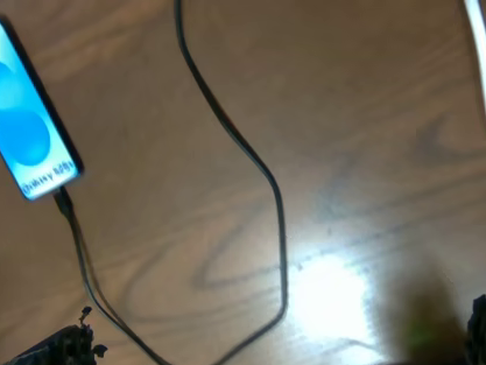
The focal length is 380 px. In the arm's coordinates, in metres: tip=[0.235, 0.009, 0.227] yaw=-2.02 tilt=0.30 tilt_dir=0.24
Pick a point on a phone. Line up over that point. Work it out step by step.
Phone: at (6, 92)
Spot straight below the gripper: (320, 195)
Error right in the image ≈ -0.291 m
Error up in the image ≈ 0.091 m
Image right, in the arm's axes = (cos(yaw), sin(yaw)) = (cos(-2.02), sin(-2.02)) = (-0.434, -0.901)
Image up, in the arm's axes = (-sin(yaw), cos(yaw)) = (0.901, -0.434)
Move = error right · image right + error up · image up = -0.291 · (-0.434, -0.901) + 0.091 · (0.901, -0.434) = (0.208, 0.223) m
Goal = tip + move = (0.235, 0.009) + (0.208, 0.223) = (0.443, 0.232) m
Length of the move = √(0.208² + 0.223²) = 0.305 m
Already lined up (within 0.02 m)? 0.305 ≥ 0.02, so no
